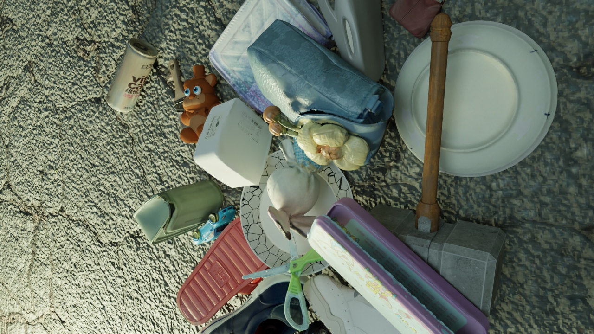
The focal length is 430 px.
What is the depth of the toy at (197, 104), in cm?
70.5
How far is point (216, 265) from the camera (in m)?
0.689
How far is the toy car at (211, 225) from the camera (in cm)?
73.7
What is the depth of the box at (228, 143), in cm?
64.5
